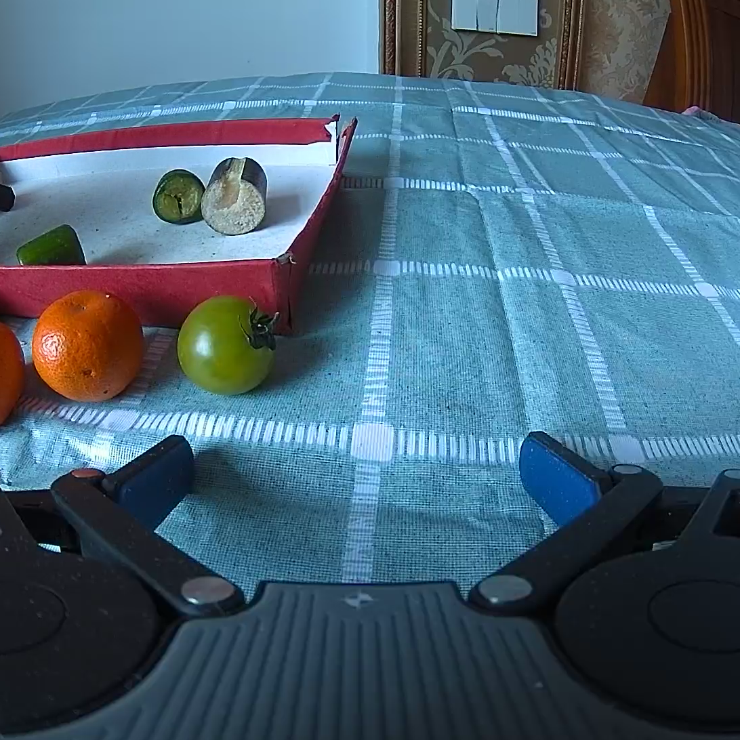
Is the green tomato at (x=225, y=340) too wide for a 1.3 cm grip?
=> yep
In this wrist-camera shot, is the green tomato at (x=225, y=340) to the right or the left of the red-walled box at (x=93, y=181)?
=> right
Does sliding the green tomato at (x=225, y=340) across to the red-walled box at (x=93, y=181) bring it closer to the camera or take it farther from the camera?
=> farther
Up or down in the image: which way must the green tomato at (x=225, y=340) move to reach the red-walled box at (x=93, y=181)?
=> up
